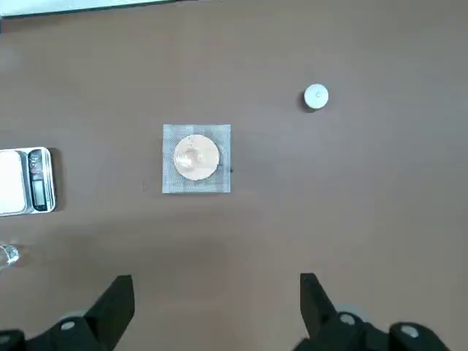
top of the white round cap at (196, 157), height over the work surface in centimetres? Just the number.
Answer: 13.5
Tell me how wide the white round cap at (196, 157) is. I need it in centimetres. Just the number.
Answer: 8.2
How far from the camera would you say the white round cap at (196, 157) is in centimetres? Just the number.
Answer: 51.4
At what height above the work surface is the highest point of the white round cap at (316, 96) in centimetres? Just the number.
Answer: 3.5
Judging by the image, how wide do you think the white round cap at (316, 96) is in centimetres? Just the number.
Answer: 5.0
